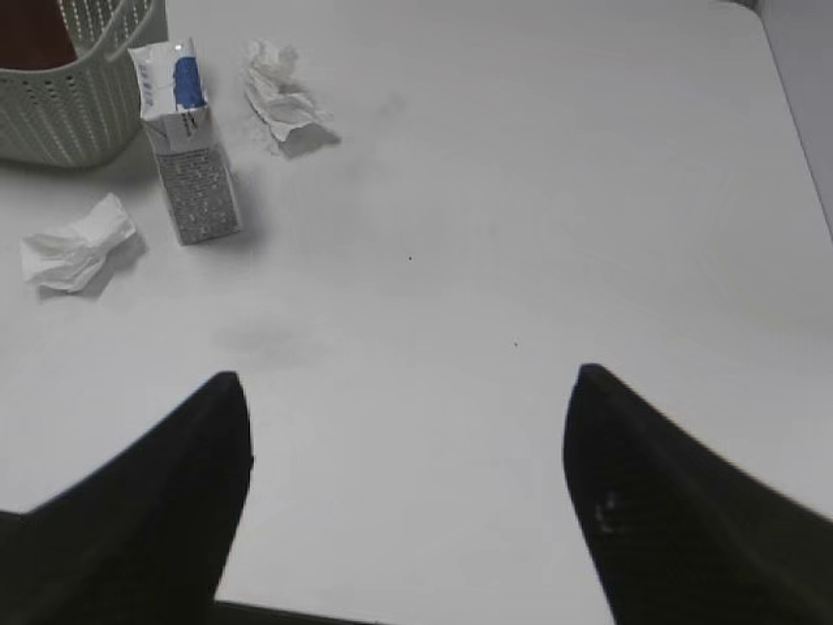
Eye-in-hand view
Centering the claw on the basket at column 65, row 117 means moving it 21 centimetres to the left and 0 centimetres up.
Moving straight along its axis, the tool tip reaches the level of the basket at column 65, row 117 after 31 centimetres.
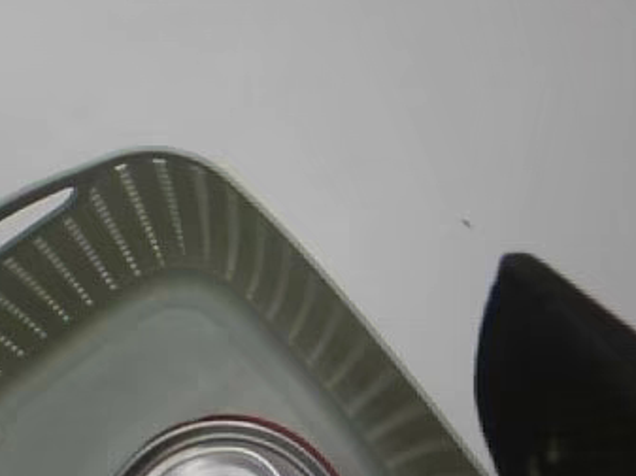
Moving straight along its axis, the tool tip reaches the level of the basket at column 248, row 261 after 18 centimetres.
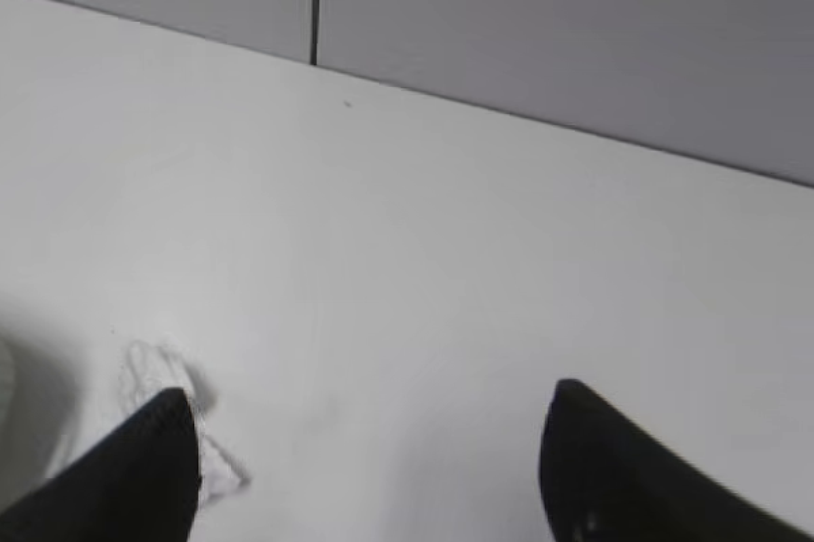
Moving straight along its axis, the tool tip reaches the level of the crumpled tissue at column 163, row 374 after 22 centimetres.
